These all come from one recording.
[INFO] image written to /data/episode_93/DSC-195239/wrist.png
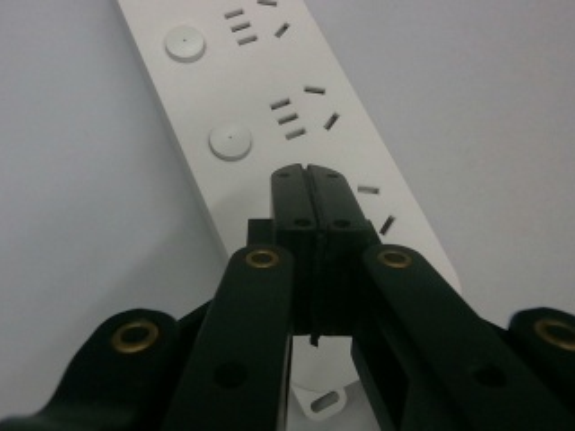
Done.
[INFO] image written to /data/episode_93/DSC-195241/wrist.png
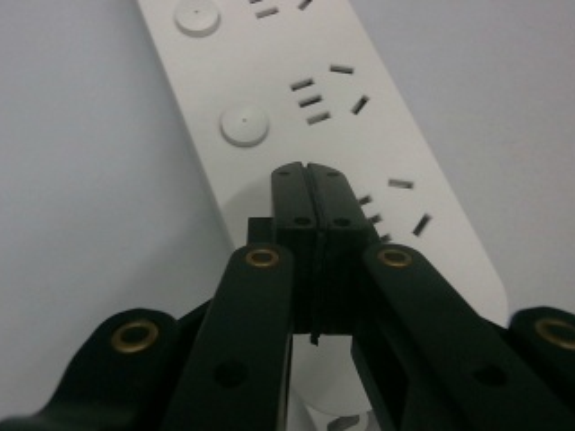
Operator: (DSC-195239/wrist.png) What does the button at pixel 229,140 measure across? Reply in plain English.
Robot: That'd be about 0.014 meters.
